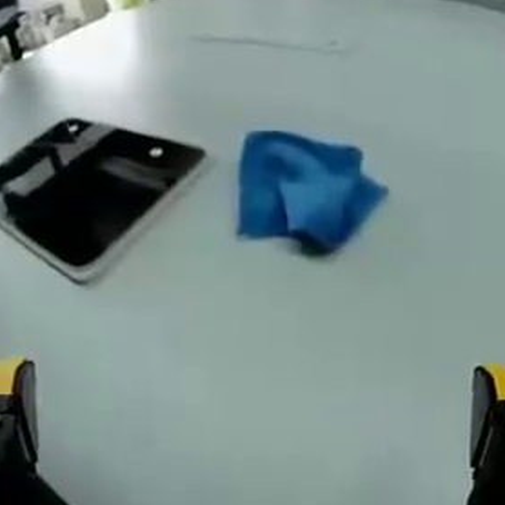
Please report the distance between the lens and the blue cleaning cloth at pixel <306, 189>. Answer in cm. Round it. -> The blue cleaning cloth at pixel <306, 189> sits 26 cm from the camera.
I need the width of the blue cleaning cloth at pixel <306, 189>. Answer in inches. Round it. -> A gripper closing on the blue cleaning cloth at pixel <306, 189> needs an opening of about 4 in.
